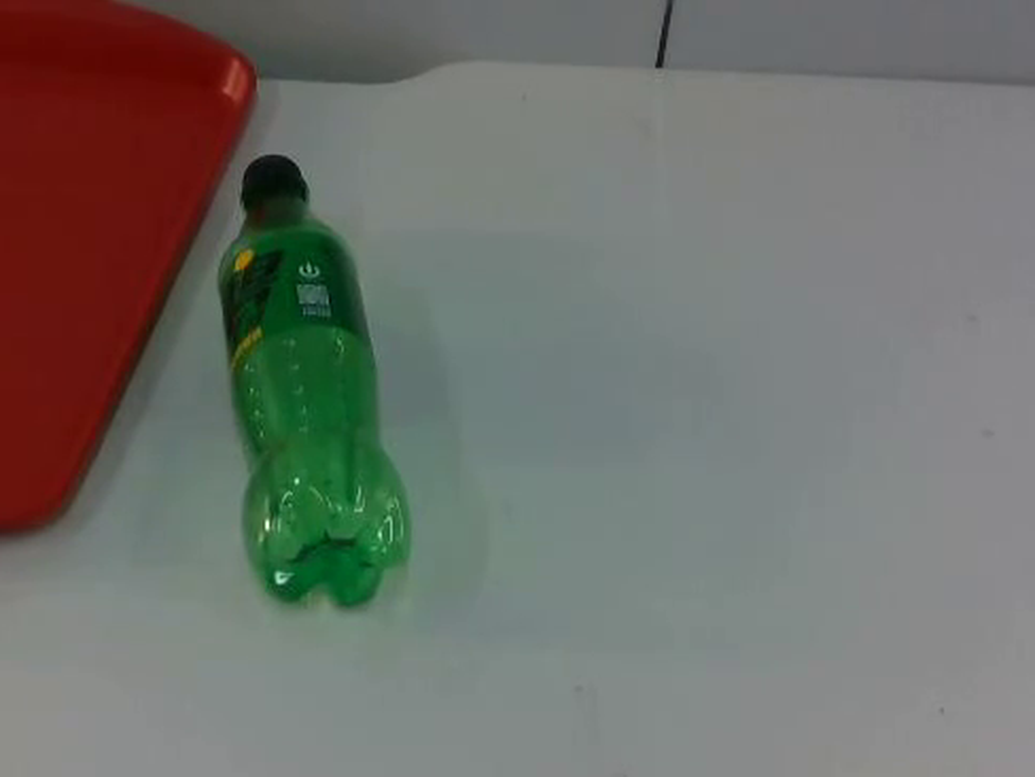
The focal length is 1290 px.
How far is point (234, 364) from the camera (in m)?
0.52
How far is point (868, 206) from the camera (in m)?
0.64
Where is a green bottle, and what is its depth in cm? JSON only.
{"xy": [327, 516], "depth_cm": 45.8}
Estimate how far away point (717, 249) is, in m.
0.62
